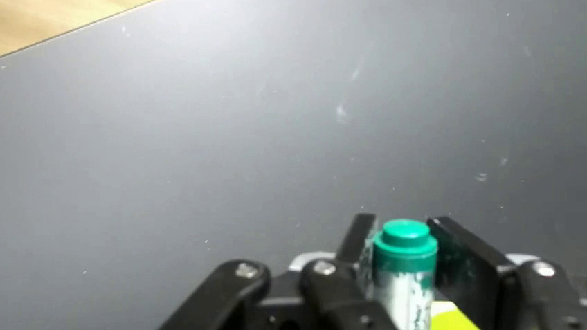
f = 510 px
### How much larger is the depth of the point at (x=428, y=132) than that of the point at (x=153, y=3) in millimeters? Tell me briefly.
The difference in camera distance, the point at (x=428, y=132) minus the point at (x=153, y=3), is 55 mm.

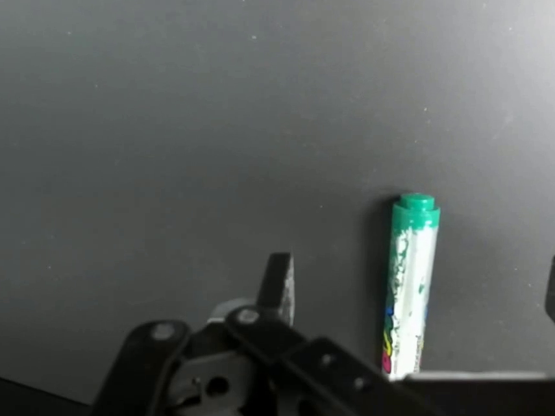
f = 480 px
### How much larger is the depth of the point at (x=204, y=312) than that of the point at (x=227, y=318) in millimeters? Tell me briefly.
The difference in camera distance, the point at (x=204, y=312) minus the point at (x=227, y=318), is 108 mm.

